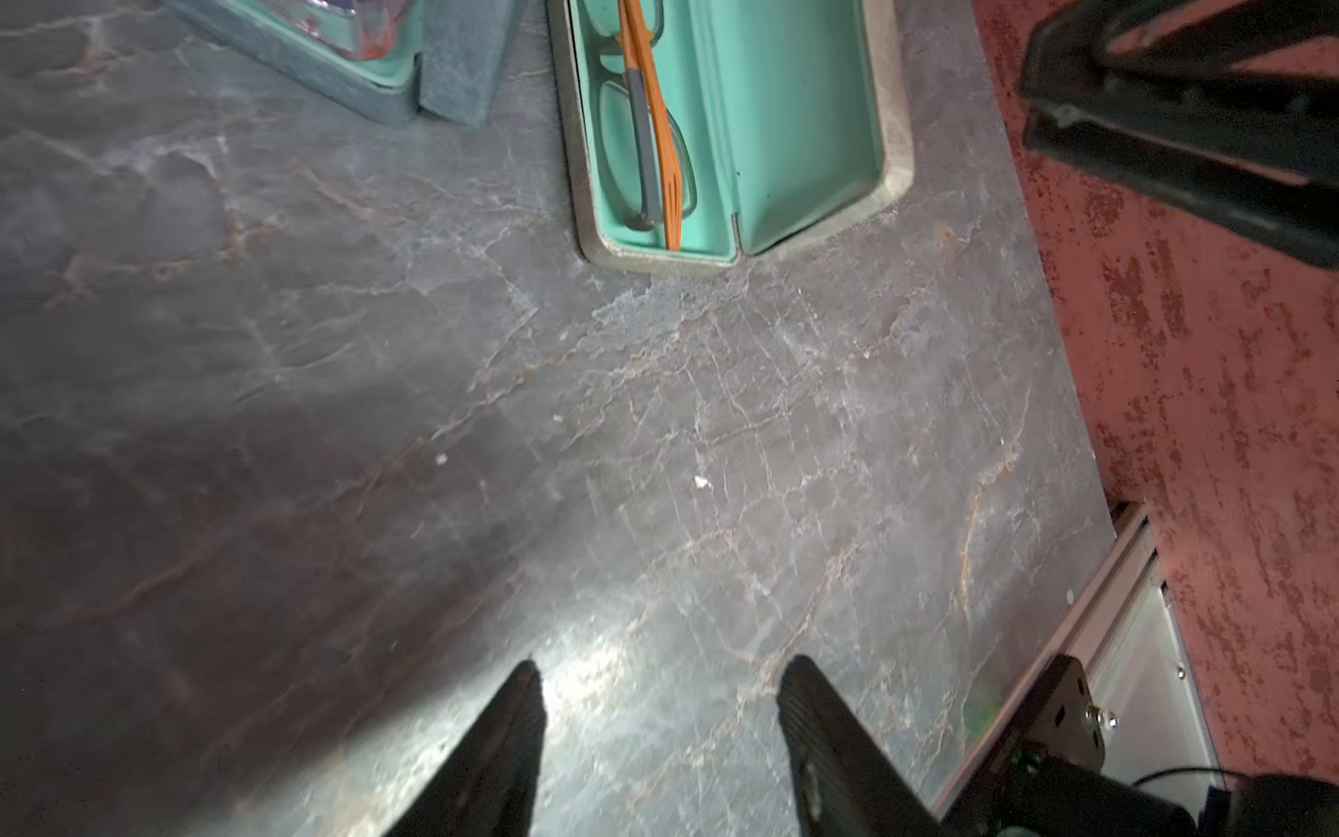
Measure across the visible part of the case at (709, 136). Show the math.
True span ≈ 11.7 cm
Edge pixels: (565, 136), (911, 136)
Span in the image = 911 - 565 = 346 px
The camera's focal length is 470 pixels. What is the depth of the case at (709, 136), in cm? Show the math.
Distance from the camera = focal length × true span / span in the image = 470 × 11.7 / 346 = 15.9 cm
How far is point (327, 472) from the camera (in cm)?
12.9
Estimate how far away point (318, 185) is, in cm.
13.6
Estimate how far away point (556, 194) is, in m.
0.174
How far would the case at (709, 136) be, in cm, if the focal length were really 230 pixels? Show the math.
Distance from the camera = focal length × true span / span in the image = 230 × 11.7 / 346 = 7.8 cm
